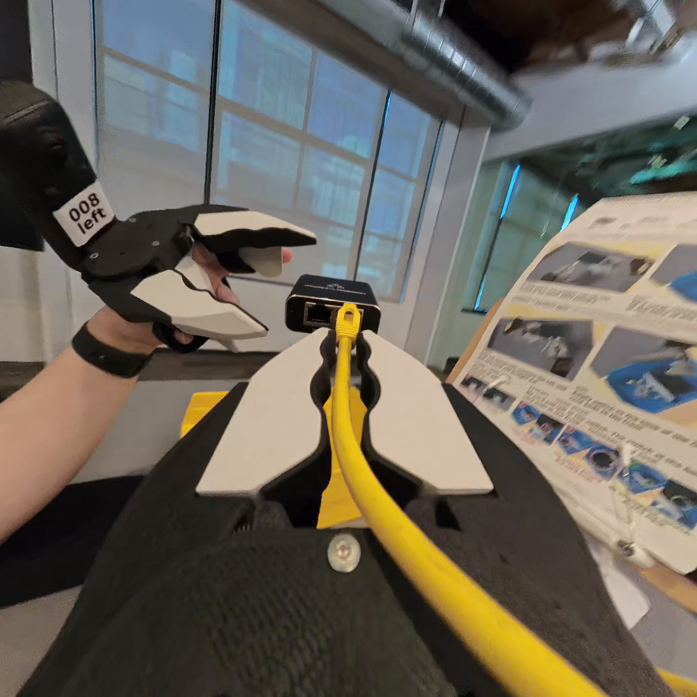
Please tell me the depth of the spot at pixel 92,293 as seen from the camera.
2.26 m
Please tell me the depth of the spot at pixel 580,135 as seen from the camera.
2.36 m
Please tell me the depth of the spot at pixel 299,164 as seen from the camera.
2.73 m
